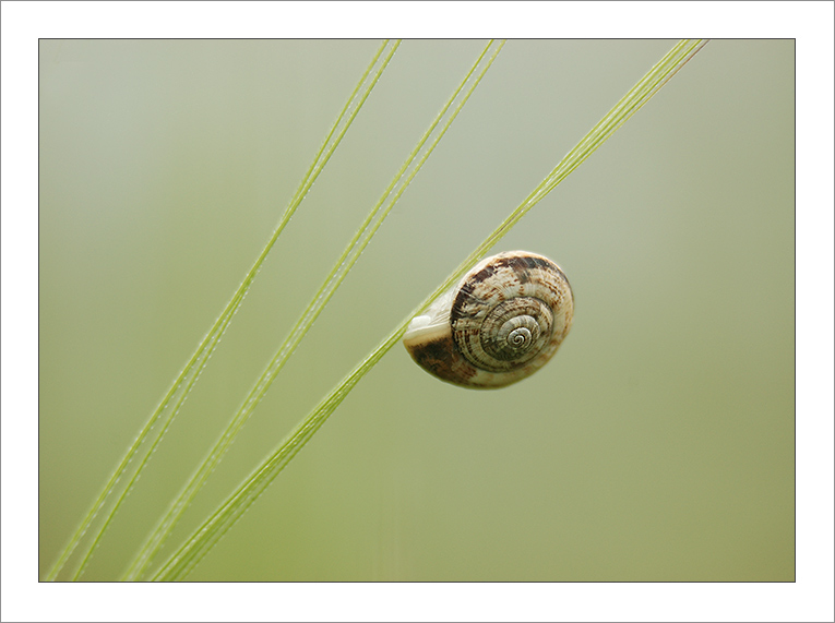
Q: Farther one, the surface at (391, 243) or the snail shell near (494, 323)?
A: the surface at (391, 243)
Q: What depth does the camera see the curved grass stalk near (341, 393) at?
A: 4.8 cm
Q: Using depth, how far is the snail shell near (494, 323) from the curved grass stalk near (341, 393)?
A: 1.6 cm
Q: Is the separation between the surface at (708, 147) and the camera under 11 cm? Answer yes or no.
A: yes
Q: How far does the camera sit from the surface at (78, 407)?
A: 7.2 cm
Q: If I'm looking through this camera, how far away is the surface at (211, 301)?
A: 7.7 cm
